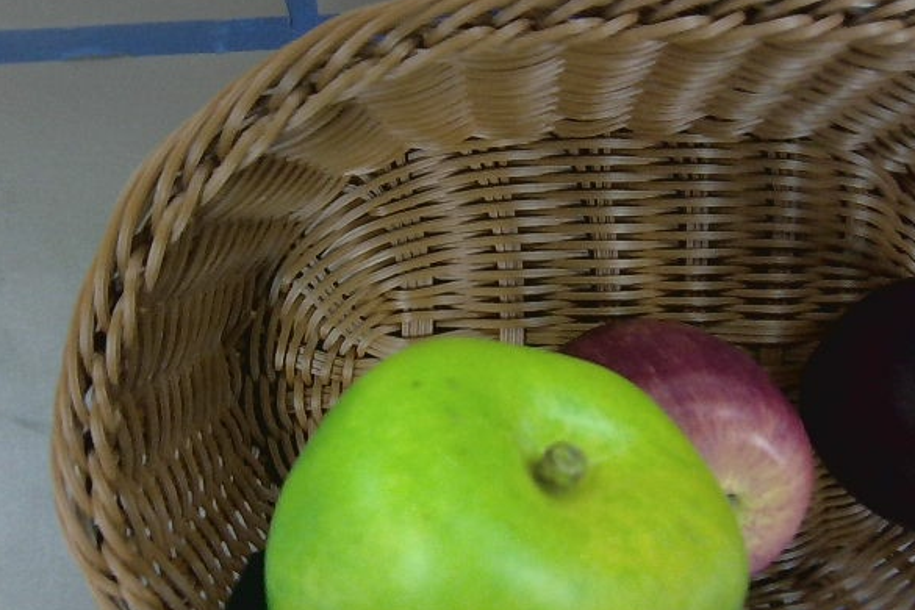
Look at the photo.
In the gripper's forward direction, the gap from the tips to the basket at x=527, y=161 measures 94mm.
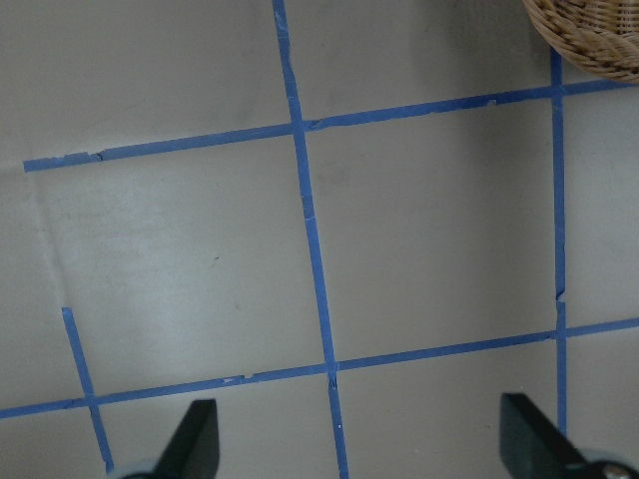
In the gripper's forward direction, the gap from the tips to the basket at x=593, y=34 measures 255mm.
